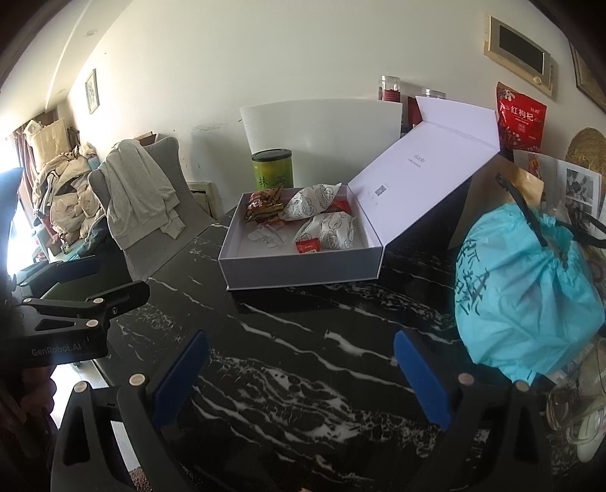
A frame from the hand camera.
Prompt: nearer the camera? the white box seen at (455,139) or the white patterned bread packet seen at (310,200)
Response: The white box

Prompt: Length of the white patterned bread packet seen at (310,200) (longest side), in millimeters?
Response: 102 millimeters

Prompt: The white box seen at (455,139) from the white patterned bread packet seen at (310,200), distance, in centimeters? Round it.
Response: 27 centimeters

